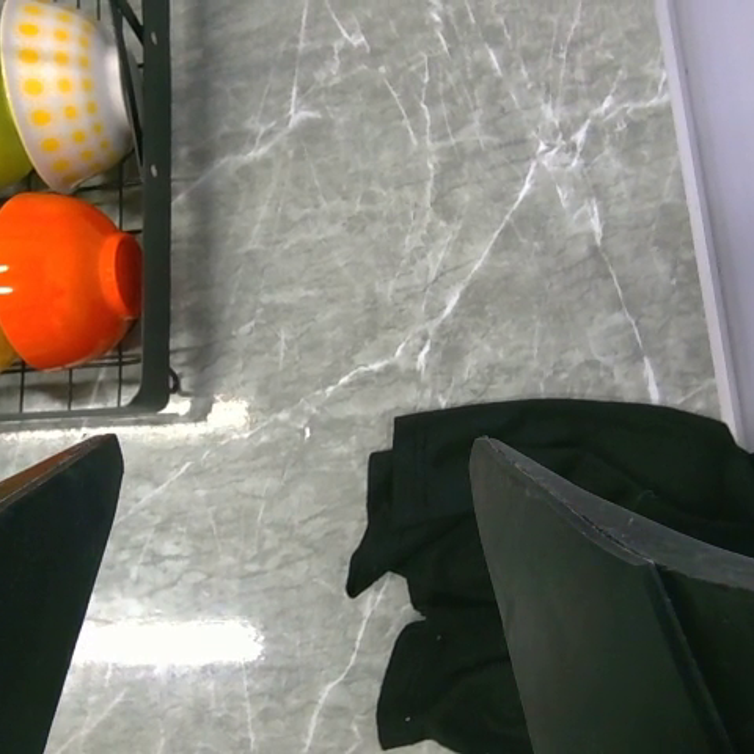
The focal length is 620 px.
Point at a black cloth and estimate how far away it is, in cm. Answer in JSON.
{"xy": [669, 464], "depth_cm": 35.9}
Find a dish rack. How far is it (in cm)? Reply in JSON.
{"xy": [55, 396], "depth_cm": 44.4}
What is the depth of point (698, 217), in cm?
39.9
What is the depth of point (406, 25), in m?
0.444
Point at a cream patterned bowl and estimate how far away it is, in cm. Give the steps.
Position in the image: (58, 55)
Endpoints: (9, 101), (121, 81)
Apparent span = √((121 − 9)² + (101 − 81)²) = 114 px
Real span ≈ 6.5 cm
Depth = focal length × real span / apparent span = 620 × 6.5 / 114 = 35.4 cm
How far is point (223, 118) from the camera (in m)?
0.455
